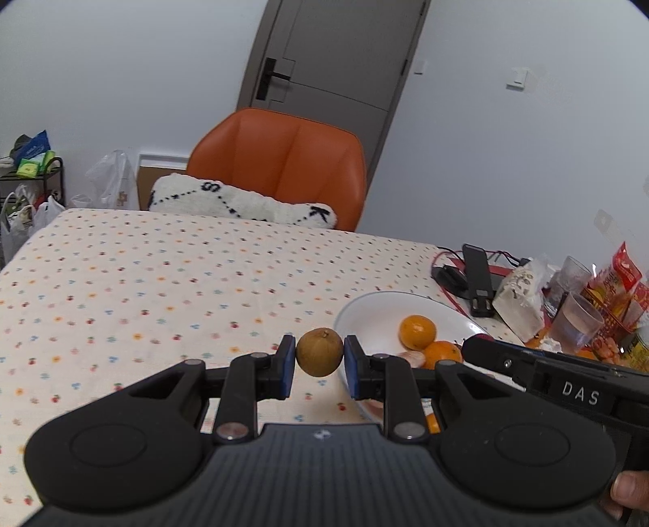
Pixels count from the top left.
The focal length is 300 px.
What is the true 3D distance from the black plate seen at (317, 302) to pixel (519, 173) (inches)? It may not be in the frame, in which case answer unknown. unknown
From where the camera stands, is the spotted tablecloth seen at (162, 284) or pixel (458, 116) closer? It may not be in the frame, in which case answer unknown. the spotted tablecloth seen at (162, 284)
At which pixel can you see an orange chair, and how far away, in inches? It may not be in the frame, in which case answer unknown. (280, 162), 30.3 in
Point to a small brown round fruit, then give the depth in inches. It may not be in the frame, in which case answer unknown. (319, 352), 5.6 in
